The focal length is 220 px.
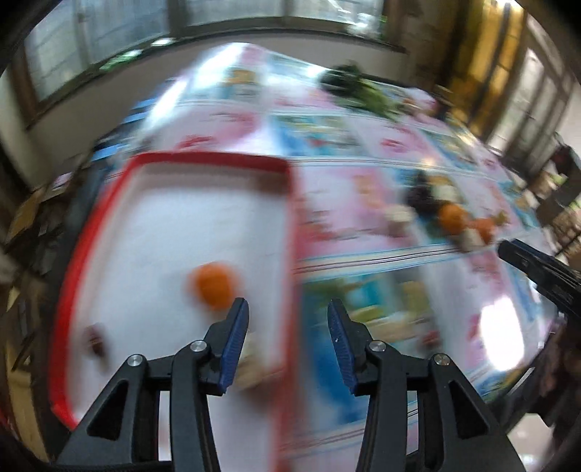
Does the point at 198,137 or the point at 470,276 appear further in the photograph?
the point at 198,137

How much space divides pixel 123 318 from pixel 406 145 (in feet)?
1.450

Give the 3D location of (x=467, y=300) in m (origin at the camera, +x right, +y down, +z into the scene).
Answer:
(0.190, 0.059, 0.175)

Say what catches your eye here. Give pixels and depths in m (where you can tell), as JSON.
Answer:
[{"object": "pale chunk", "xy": [251, 359], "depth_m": 0.119}, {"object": "red-edged white tray", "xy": [203, 159], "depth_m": 0.220}, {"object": "dark date", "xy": [95, 336]}]

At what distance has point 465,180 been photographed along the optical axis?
0.283 meters

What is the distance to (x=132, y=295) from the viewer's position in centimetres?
15.9

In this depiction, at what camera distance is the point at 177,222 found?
201 millimetres

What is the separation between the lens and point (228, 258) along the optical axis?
0.187 metres

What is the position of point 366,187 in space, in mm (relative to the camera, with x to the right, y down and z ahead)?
(93, -69, 247)

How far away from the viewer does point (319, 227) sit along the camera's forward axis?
0.699 ft

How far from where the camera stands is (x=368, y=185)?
9.78 inches

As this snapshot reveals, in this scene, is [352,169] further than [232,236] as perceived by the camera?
Yes

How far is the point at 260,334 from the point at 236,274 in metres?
0.053

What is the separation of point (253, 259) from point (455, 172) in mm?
357

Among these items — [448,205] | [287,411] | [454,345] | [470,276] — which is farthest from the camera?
[448,205]

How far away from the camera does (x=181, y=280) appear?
0.172 m

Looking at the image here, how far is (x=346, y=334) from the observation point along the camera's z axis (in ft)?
0.275

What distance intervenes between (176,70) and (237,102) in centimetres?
104.0
